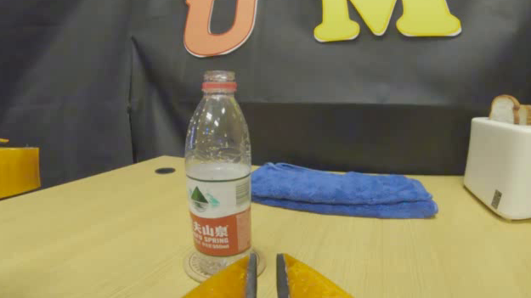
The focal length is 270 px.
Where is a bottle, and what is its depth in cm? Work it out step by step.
Pixel: (217, 139)
Endpoints: (186, 173), (250, 173)
Size in pixels = 250 - 186 = 64 px
Real size ≈ 5.8 cm
Depth = focal length * real size / size in pixels = 270 * 5.8 / 64 = 24.5 cm
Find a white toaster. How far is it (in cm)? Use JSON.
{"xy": [499, 154], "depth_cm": 32.2}
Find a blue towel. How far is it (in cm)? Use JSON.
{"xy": [390, 196], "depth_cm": 40.5}
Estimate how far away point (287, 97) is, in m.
0.669
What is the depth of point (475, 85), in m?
0.453
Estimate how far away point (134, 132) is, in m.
0.893
